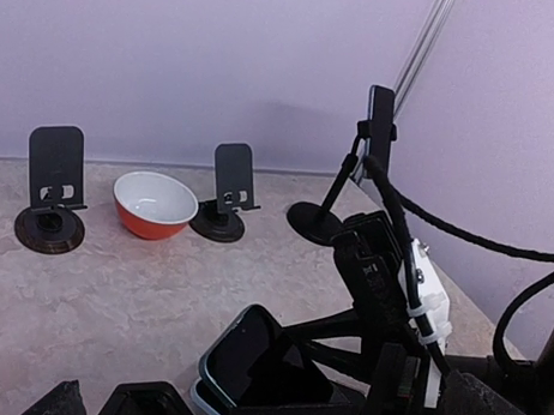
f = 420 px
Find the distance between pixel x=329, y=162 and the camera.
Around 100.7 cm
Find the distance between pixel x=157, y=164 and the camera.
Around 74.3 cm
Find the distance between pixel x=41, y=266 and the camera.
Around 43.7 cm
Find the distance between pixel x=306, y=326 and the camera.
Around 26.8 cm
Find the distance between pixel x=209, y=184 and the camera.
Around 74.5 cm
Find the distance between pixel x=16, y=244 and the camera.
Around 44.3 cm
